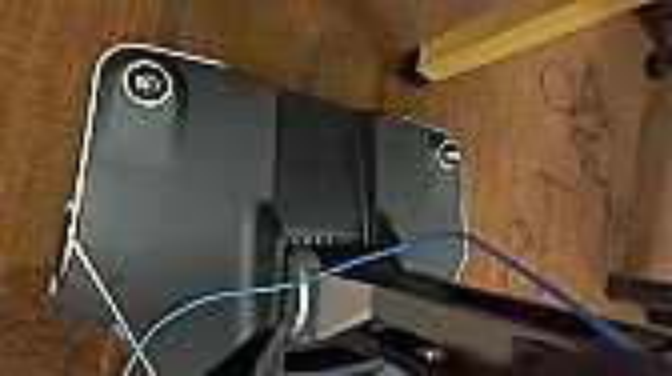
Between the spot at pixel (342, 210) and the spot at pixel (550, 86), the one that comes first in depth is the spot at pixel (342, 210).
Looking through the camera, the spot at pixel (94, 310) is about 0.437 metres away.
The spot at pixel (118, 62) appears at a camera distance of 0.424 metres.
Of the spot at pixel (554, 126) and the spot at pixel (254, 90), the shallower in depth is the spot at pixel (254, 90).
The distance from the camera to the spot at pixel (582, 254) is 1.606 metres.
